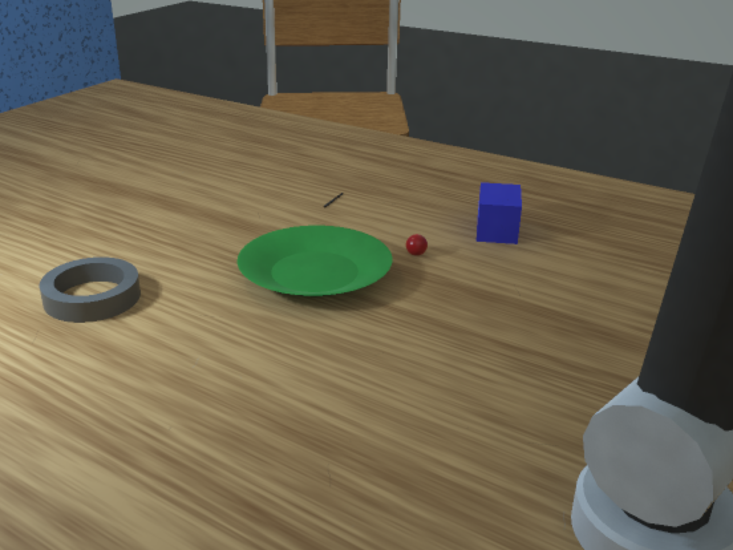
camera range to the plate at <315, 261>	97 cm
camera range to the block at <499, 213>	101 cm
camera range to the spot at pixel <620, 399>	54 cm
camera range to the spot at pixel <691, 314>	49 cm
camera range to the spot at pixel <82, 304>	83 cm
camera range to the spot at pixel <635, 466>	53 cm
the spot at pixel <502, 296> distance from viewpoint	91 cm
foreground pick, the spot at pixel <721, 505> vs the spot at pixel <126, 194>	The spot at pixel <721, 505>
